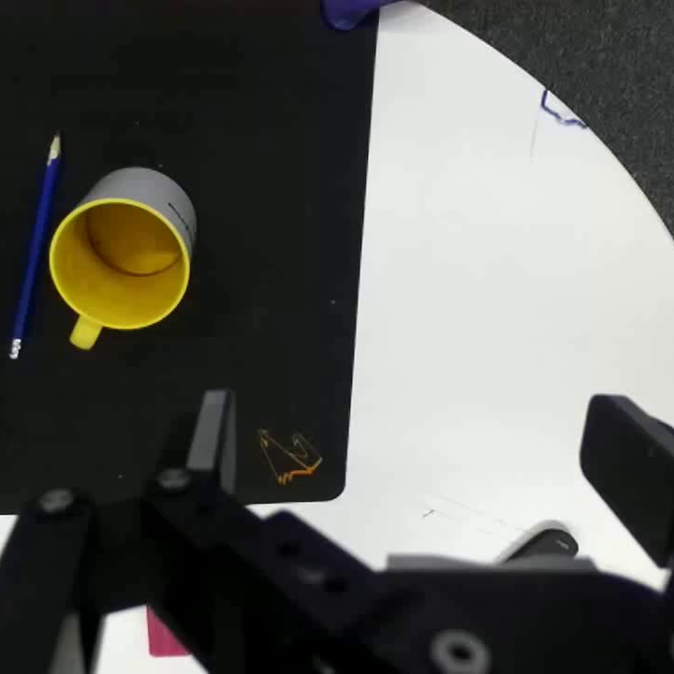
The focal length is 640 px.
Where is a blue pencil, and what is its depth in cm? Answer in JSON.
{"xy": [54, 148], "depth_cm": 44.0}
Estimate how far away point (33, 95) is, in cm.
42.8
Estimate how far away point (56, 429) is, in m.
0.540
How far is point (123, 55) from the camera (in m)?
0.421
